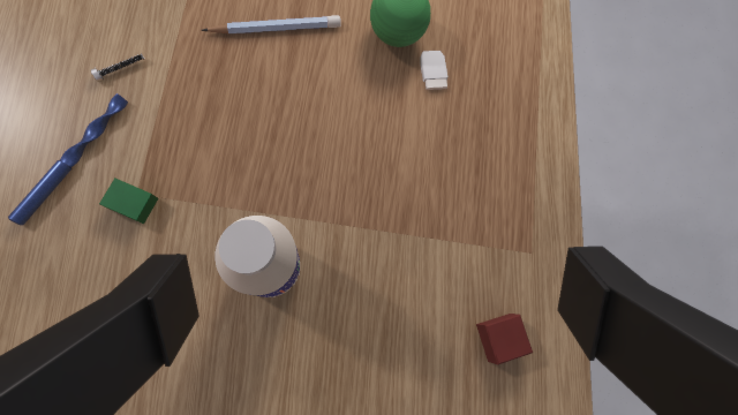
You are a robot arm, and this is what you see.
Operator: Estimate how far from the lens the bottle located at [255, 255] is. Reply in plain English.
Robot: 24.5 centimetres or so.
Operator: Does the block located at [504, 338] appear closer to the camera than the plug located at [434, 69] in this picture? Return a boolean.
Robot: true
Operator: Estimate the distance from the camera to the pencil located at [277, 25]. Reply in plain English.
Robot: Its depth is about 41.7 centimetres.
